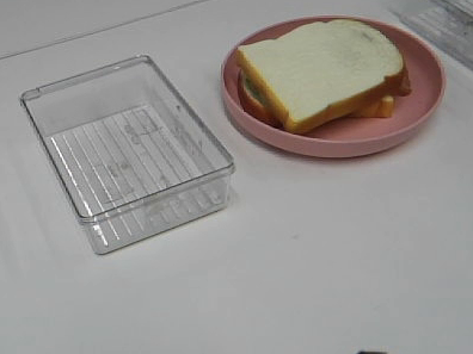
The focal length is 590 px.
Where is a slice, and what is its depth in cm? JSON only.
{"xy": [317, 73], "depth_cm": 54.2}
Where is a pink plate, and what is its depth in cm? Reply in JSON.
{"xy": [343, 137], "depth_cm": 54.2}
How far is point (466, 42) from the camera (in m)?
0.606
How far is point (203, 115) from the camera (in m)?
0.592
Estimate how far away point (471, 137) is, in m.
0.539
